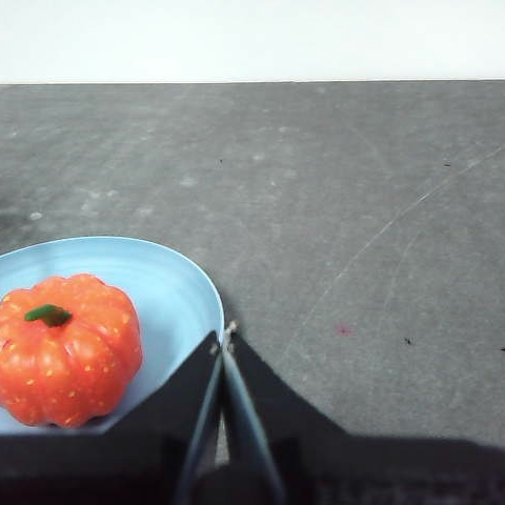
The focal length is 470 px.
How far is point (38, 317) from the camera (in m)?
0.23
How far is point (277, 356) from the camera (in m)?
0.28
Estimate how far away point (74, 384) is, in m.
0.22
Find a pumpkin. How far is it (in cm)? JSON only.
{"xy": [59, 351], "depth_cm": 21.9}
